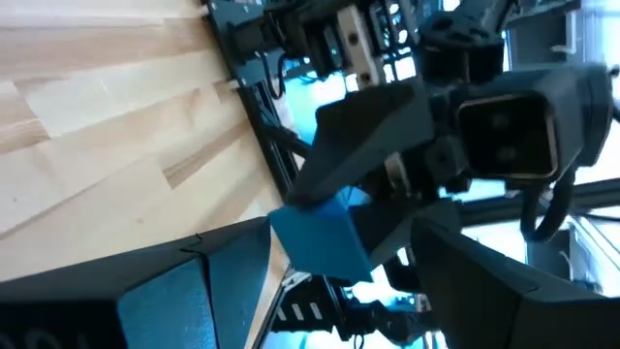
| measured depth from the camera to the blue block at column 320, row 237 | 4.6 inches |
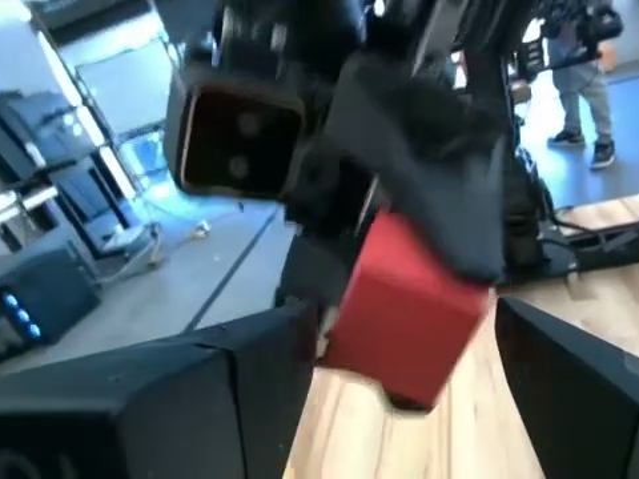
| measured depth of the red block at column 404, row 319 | 3.7 inches |
